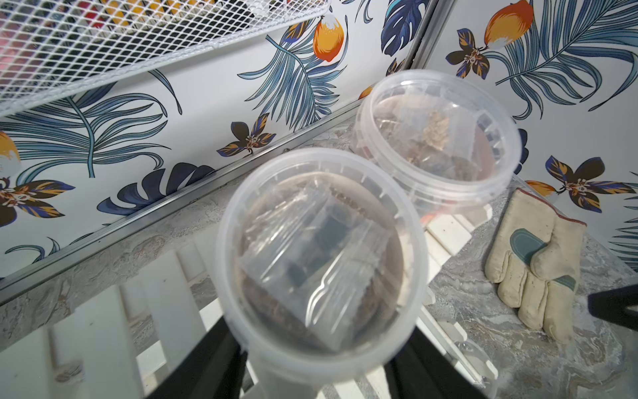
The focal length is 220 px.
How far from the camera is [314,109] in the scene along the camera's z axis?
0.553 meters

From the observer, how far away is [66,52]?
0.461 ft

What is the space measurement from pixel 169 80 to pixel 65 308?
0.368 meters

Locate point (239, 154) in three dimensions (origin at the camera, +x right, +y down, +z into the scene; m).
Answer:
(-0.169, -0.070, 0.504)

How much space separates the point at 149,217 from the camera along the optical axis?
1.412 ft

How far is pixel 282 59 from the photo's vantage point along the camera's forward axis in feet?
1.317

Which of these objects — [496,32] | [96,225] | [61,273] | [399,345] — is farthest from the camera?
[496,32]

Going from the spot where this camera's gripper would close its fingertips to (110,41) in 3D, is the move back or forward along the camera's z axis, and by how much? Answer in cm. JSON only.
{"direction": "forward", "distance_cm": 5.8}

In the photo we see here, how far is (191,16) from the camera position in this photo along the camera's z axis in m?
0.172

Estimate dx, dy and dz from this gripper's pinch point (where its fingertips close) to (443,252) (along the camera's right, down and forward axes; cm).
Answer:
(8.2, -1.1, 4.7)

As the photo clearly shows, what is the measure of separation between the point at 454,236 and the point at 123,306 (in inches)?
7.69

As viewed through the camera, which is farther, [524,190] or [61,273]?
[524,190]

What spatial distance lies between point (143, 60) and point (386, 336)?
0.734 ft

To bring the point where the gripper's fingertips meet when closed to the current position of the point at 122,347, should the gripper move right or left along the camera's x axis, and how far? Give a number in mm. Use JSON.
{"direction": "left", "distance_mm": 93}

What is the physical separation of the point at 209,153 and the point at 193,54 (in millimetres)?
294

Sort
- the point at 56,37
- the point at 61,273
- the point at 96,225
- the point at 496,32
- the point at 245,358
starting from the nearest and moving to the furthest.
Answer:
the point at 245,358 → the point at 56,37 → the point at 61,273 → the point at 96,225 → the point at 496,32

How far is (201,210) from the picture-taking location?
0.442 meters

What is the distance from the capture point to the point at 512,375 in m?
0.338

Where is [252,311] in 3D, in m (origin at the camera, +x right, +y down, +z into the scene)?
(-0.020, 0.038, 0.072)

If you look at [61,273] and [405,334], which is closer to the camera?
[405,334]

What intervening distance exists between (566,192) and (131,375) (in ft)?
2.578

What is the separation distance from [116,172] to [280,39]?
341 mm

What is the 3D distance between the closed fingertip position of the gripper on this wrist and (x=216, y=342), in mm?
40

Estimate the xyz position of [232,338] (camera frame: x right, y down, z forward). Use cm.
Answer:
(-2.8, 4.8, 7.6)

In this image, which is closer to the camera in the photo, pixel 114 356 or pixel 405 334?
pixel 405 334

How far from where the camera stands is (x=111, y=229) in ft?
1.362

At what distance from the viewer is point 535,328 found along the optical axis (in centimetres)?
36.3
